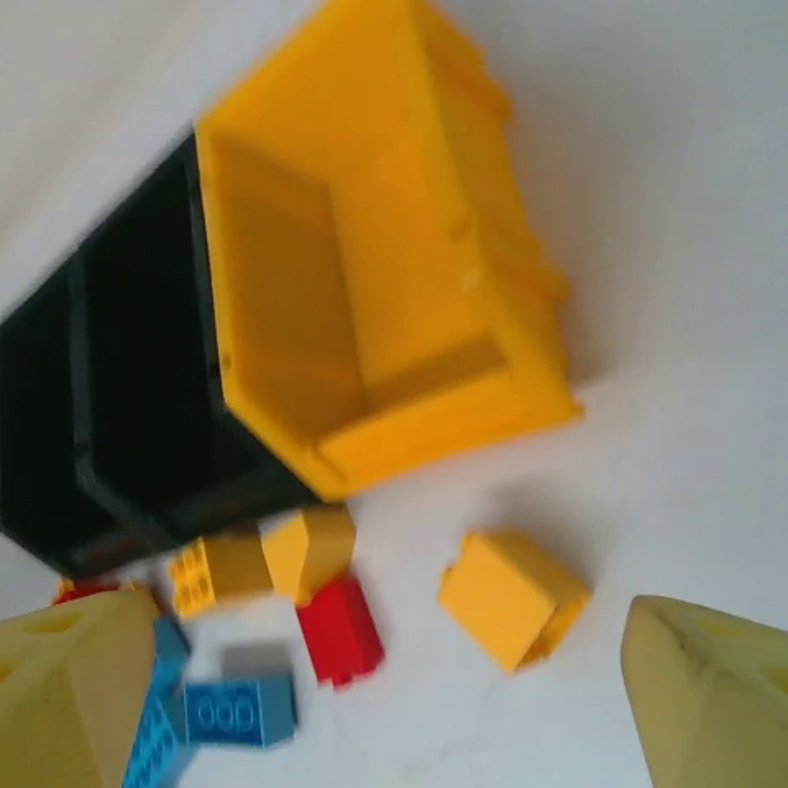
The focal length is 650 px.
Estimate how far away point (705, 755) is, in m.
0.072
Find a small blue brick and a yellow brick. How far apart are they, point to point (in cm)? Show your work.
Small blue brick: at (248, 713), depth ≈ 31.7 cm
Yellow brick: at (508, 591), depth ≈ 22.2 cm
Offset in the image plane ≈ 14.1 cm
Depth offset = 31.7 − 22.2 = 9.5 cm
Total distance = √(offset in the image plane² + depth offset²) = √(14.1² + 9.5²) = 17.0 cm
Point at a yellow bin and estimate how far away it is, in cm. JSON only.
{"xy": [388, 291], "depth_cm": 30.8}
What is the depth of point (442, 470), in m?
0.282
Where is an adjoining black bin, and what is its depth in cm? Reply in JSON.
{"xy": [125, 460], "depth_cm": 33.8}
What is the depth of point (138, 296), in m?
0.376
